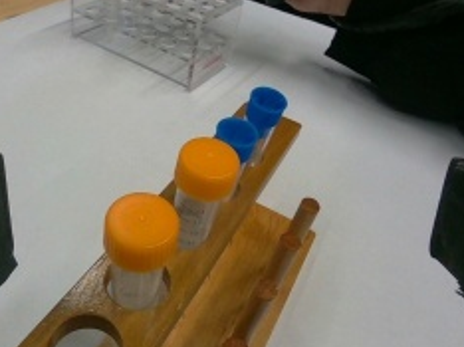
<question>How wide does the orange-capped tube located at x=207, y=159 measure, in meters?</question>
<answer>0.018 meters</answer>
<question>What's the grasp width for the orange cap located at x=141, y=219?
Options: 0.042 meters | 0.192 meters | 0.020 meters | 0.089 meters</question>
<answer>0.020 meters</answer>
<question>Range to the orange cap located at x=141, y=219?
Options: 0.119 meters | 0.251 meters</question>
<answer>0.119 meters</answer>
